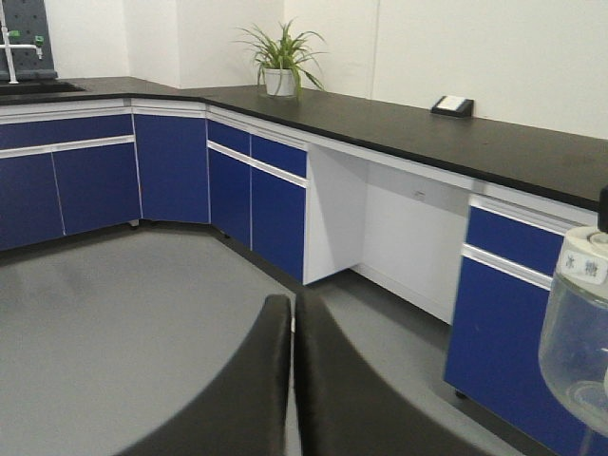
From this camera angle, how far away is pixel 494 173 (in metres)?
1.176

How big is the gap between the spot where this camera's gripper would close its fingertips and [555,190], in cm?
111.5

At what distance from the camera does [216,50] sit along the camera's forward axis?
2563 millimetres

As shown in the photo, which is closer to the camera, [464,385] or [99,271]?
[464,385]

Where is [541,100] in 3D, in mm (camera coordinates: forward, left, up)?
(1724, -905, 390)

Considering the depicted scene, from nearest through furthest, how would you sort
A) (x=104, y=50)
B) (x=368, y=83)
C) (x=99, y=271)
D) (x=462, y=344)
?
1. (x=462, y=344)
2. (x=99, y=271)
3. (x=368, y=83)
4. (x=104, y=50)

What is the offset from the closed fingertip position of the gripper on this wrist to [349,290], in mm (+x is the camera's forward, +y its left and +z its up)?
(1927, -245, -330)

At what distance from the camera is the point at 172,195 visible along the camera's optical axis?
2495 millimetres

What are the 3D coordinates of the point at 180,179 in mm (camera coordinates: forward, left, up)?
(2451, 581, 147)

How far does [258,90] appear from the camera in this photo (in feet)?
8.300

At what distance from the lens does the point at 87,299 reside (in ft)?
6.318

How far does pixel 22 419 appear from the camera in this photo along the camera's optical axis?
1.336m

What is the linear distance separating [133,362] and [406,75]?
1651 mm

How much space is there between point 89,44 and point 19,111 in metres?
0.971

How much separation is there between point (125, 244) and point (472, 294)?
5.692ft

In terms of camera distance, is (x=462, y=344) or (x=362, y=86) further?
(x=362, y=86)

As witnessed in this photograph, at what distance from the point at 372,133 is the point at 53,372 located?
130.1 centimetres

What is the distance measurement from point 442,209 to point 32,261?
72.47 inches

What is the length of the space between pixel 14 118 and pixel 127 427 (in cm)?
142.4

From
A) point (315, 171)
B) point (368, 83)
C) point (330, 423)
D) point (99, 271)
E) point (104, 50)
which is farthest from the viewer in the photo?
point (104, 50)

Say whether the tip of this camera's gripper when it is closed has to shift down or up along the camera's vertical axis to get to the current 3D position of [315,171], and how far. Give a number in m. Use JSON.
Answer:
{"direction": "up", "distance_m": 0.167}

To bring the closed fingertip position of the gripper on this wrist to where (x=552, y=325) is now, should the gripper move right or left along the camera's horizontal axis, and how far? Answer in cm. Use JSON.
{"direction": "right", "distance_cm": 12.7}

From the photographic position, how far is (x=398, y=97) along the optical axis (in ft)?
7.342

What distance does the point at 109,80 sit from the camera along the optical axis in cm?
275.6

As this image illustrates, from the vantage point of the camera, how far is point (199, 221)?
8.349 feet

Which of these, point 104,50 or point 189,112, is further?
point 104,50

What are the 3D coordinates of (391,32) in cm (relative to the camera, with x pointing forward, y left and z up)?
(217.5, -45.5, 80.3)
